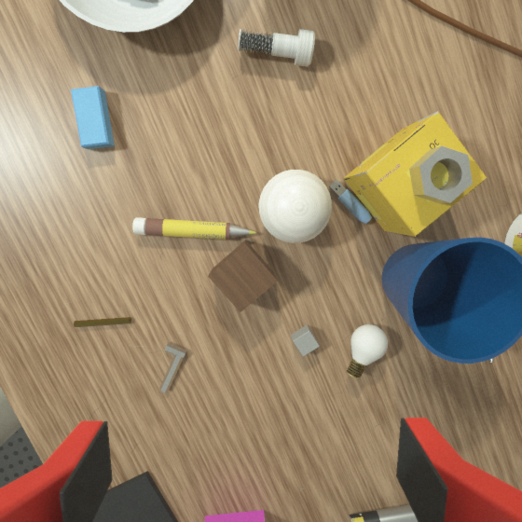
measured fingertip distance to the ball ... 18.5 cm
end effector centering move for the cube @ (242, 276) ... 0.9 cm left; 1.1 cm up
the block @ (305, 340) lateral offset from jaws ... 4.3 cm right
jaw tips to the cube @ (242, 276) forward along the gripper's pointing direction ... 18.5 cm
